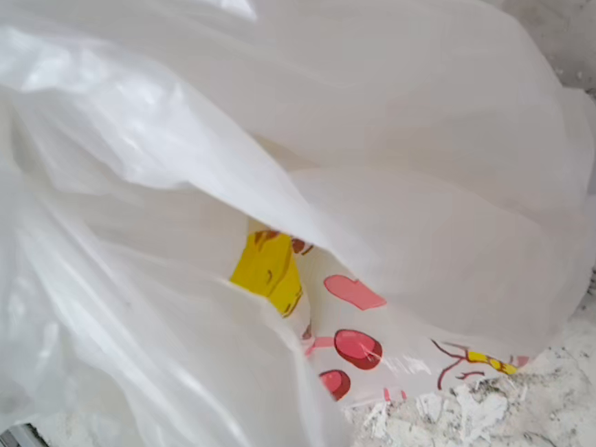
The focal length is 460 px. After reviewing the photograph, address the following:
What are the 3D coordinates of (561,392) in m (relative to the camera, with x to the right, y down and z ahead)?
(0.127, 0.076, 0.224)

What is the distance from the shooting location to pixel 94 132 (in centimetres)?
6.4

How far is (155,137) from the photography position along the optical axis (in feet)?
0.20

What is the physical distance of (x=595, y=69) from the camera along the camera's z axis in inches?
9.25

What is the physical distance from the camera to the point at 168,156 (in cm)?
6.4

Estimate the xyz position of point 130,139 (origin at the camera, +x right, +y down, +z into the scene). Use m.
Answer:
(-0.023, -0.011, 0.063)

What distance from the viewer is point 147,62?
0.198 ft

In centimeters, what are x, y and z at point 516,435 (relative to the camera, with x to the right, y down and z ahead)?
(10.7, 9.7, 22.9)

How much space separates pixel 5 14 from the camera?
2.42 inches

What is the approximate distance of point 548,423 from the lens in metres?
0.23

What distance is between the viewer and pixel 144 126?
0.202ft

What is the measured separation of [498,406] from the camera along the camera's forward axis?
23.3cm
